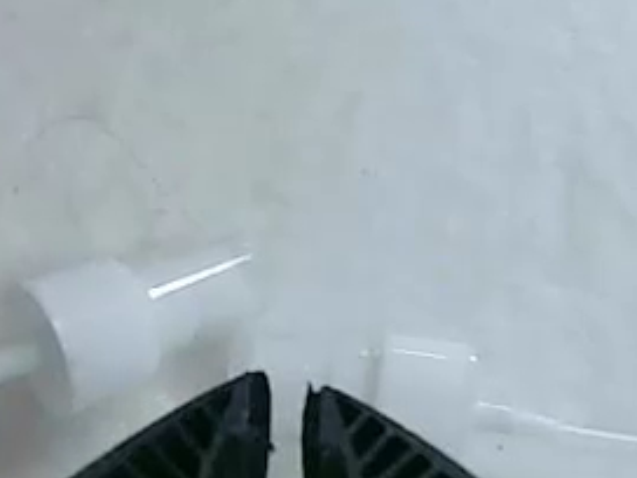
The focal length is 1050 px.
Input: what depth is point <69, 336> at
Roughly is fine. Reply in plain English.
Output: Maybe 20 centimetres.
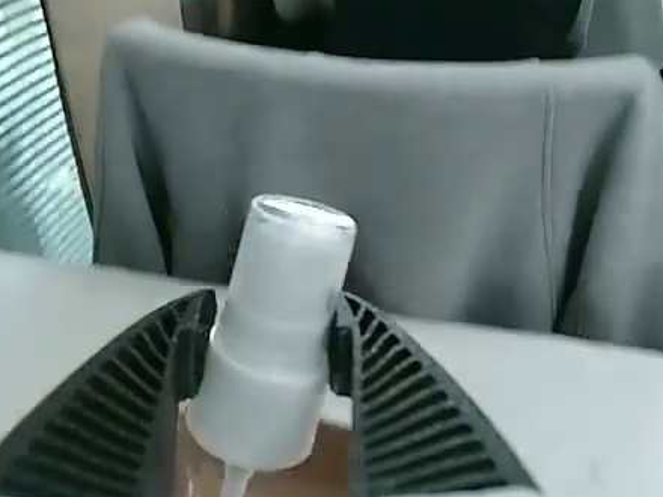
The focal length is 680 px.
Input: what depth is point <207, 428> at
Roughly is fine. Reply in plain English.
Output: Maybe 13 centimetres.
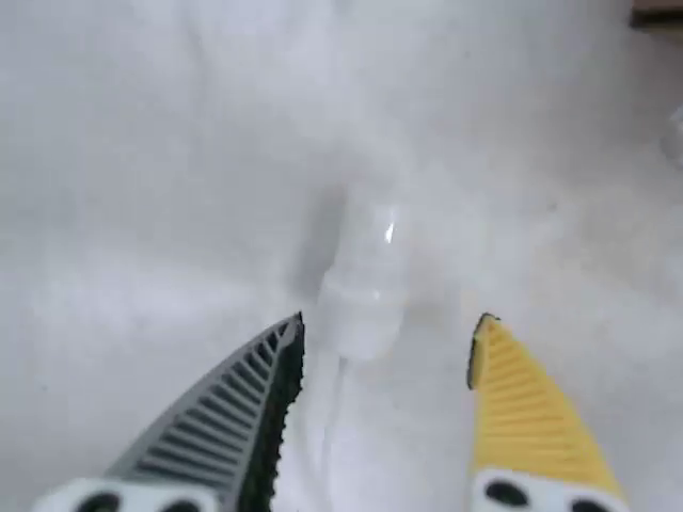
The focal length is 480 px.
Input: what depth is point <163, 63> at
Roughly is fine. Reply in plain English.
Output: Maybe 12 centimetres.
